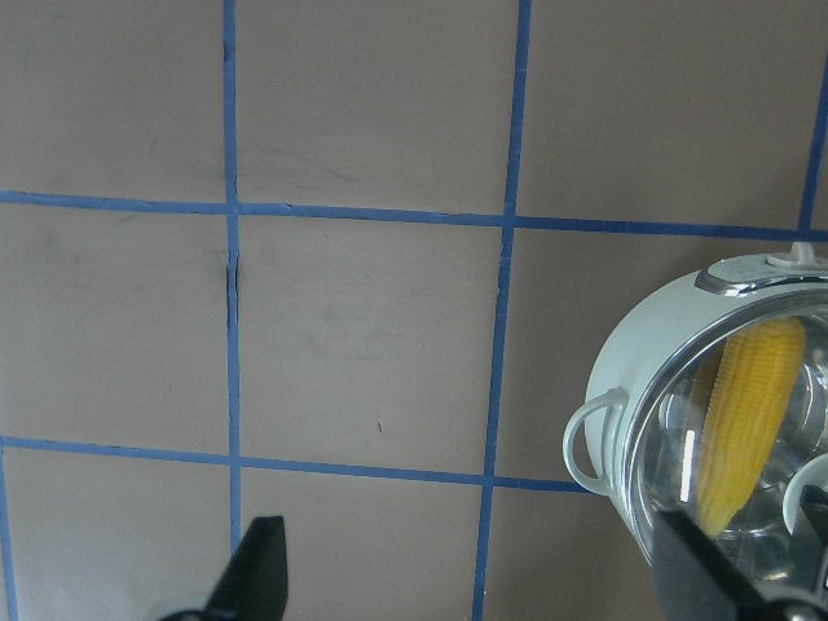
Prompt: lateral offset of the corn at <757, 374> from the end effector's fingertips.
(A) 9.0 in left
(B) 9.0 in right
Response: (B)

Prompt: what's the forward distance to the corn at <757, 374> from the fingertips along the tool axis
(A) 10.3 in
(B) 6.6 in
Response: (A)

